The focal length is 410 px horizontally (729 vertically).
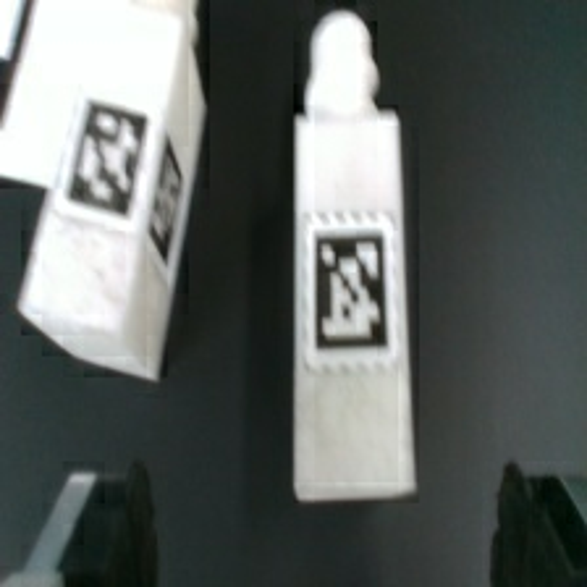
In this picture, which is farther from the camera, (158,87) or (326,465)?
(158,87)

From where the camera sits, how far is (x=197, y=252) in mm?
156

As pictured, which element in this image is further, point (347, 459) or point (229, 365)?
point (229, 365)

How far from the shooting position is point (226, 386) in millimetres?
147

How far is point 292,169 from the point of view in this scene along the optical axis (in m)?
0.162

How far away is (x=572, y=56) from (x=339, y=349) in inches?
5.26

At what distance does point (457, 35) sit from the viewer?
166 millimetres

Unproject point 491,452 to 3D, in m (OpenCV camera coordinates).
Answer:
(0.065, 0.031, 0.141)

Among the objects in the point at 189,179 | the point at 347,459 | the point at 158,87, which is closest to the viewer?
the point at 347,459

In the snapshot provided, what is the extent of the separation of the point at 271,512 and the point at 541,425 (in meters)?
0.094

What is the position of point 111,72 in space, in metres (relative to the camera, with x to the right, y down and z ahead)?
(-0.062, -0.040, 0.137)

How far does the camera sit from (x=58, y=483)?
14.2 centimetres

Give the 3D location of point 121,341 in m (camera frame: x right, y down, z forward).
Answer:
(-0.052, 0.009, 0.123)

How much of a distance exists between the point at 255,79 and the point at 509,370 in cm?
11.4

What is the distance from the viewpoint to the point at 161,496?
0.141 meters

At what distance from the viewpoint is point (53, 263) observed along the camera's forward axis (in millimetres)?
123

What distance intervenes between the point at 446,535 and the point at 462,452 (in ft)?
0.055

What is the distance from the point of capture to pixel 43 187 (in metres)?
0.162

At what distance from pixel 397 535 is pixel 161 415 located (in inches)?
3.30

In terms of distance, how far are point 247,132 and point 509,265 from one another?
0.103 m

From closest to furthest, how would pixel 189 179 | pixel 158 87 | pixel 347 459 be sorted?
pixel 347 459 → pixel 158 87 → pixel 189 179

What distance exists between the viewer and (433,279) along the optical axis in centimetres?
15.1
